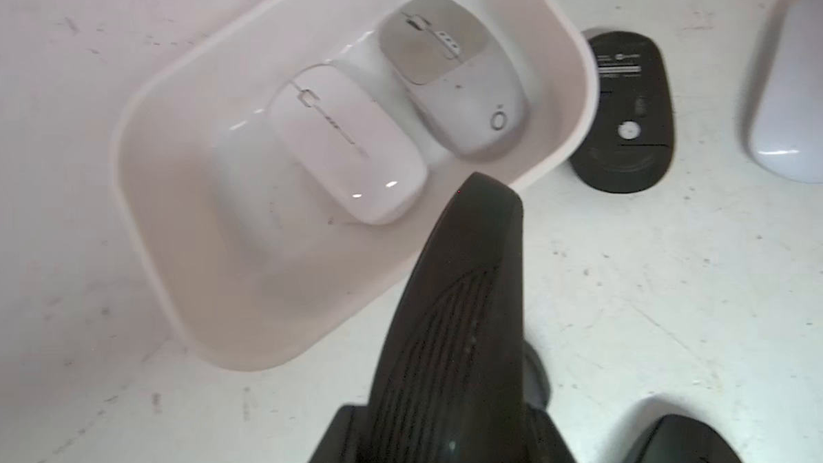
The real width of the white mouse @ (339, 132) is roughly 5.5 centimetres.
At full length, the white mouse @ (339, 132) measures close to 11.1 centimetres.
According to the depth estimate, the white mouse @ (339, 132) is 27.2 centimetres from the camera.
